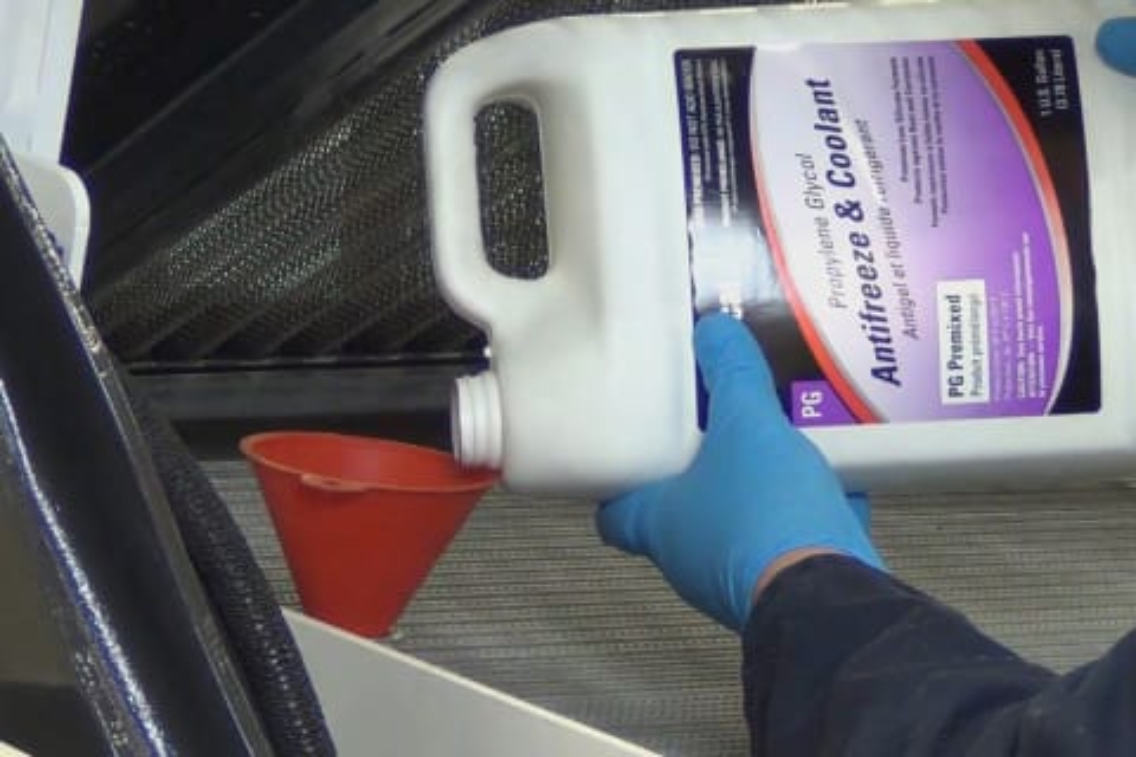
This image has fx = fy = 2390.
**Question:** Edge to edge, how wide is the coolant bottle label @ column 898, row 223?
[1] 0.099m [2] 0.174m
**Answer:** [2] 0.174m

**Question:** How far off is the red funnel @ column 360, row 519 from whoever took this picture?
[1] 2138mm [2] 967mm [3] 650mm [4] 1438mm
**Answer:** [2] 967mm

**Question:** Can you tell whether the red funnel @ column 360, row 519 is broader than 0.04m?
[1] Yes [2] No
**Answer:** [1] Yes

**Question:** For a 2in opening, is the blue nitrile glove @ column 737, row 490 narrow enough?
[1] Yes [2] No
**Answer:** [2] No

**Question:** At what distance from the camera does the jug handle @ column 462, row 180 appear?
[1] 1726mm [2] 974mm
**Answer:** [2] 974mm

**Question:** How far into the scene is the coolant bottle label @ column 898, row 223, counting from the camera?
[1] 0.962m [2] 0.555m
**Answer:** [1] 0.962m

